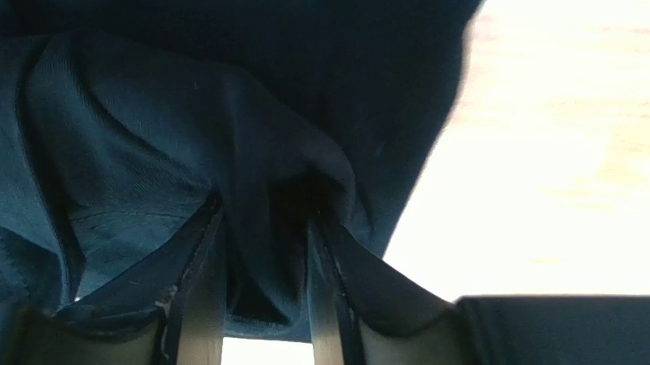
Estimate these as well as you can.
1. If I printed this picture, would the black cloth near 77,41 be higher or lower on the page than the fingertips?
higher
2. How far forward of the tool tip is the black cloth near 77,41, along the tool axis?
roughly 27 mm
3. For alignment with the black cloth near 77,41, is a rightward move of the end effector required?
no
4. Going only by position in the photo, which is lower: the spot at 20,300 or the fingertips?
the spot at 20,300
